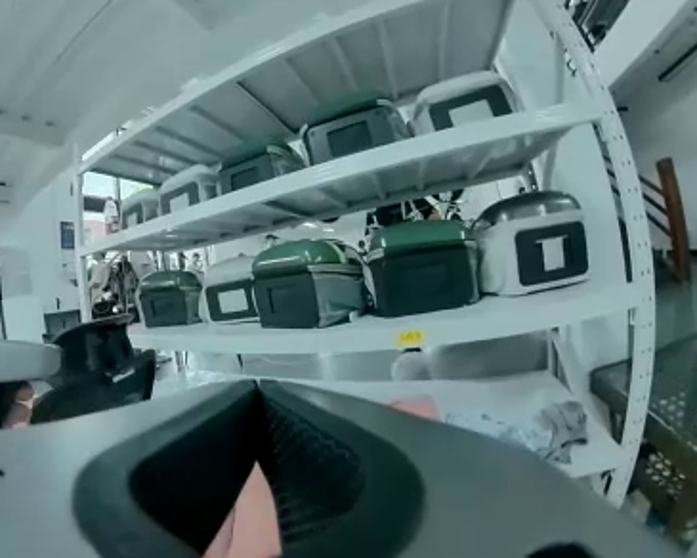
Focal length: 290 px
What's the depth to the spot at (x=430, y=362), in meters?
1.34

Along the camera's depth axis, how much farther is the spot at (x=121, y=190) than the spot at (x=25, y=234), in meters?
1.42

Estimate the distance from the camera to the spot at (x=41, y=302). (in meters)
2.52

Say the depth of the spot at (x=63, y=224). (in meters)
2.95

Find the real distance, not the image one, between the spot at (x=430, y=362) and the spot at (x=195, y=140). (in meters)
1.49

